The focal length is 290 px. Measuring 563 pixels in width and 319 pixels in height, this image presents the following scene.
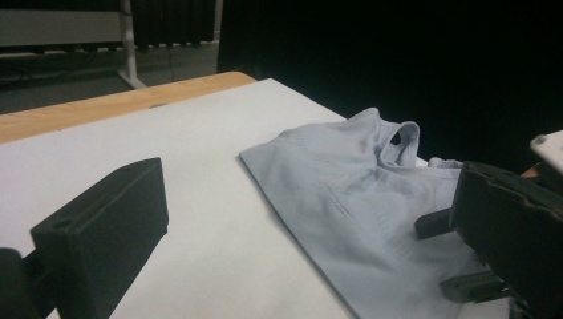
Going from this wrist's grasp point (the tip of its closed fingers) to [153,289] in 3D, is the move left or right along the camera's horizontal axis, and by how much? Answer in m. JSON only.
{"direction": "left", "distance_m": 0.112}

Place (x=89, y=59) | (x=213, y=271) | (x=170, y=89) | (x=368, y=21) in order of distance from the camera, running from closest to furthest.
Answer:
(x=213, y=271) → (x=170, y=89) → (x=368, y=21) → (x=89, y=59)

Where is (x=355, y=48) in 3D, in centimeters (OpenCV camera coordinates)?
(23.4, -35.5, 91.6)

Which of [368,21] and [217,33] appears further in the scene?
[217,33]

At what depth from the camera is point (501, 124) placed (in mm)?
639

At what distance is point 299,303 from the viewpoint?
0.806 ft

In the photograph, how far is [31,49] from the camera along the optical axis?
1.663 meters

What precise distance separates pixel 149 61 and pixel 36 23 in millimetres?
740

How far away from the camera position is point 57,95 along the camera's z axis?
146.8 centimetres

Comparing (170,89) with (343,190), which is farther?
(170,89)

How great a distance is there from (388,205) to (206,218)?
0.196 m

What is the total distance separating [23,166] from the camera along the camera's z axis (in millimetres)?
293

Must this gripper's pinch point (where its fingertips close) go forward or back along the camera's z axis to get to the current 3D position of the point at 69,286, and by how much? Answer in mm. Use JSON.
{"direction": "back", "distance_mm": 54}

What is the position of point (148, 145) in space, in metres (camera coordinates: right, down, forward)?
(-0.169, -0.019, 0.363)

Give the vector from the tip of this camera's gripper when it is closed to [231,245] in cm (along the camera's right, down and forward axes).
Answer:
(-5.8, 7.9, 16.4)

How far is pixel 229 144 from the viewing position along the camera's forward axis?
40.4 centimetres

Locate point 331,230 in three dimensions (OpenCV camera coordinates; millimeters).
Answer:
(50, 70, 289)

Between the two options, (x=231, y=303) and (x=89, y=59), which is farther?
(x=89, y=59)

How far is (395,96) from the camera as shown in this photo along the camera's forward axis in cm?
83.4

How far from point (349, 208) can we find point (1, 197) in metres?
0.328

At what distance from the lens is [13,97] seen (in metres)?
1.376

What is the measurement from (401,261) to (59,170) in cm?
35.6

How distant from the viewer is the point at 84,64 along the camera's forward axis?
1.772 m

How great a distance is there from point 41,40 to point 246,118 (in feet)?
4.850

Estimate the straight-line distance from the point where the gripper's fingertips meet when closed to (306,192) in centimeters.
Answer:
21.2

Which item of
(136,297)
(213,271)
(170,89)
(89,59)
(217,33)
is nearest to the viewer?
(136,297)

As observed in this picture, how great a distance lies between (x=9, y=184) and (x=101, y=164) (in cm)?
7.7
